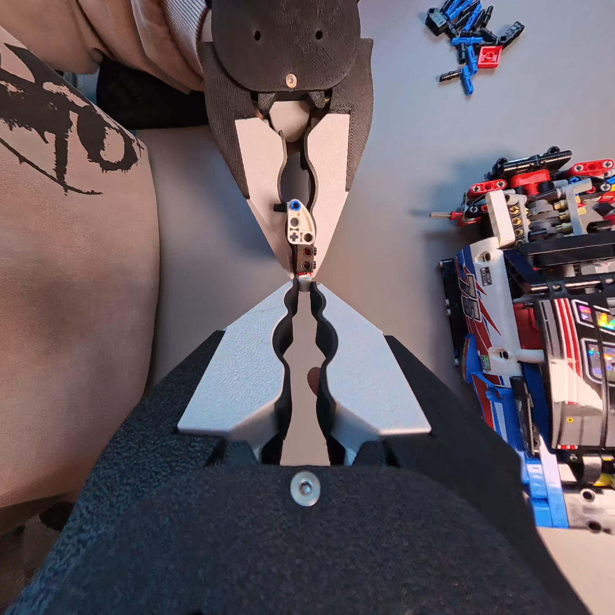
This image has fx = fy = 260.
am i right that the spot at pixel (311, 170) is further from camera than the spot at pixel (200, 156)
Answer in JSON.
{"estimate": false}
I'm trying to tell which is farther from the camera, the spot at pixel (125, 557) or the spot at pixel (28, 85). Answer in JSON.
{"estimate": "spot at pixel (28, 85)"}
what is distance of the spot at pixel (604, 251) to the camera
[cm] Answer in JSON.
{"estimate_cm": 15.1}
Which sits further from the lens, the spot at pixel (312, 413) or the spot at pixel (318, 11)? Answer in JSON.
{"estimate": "spot at pixel (312, 413)"}
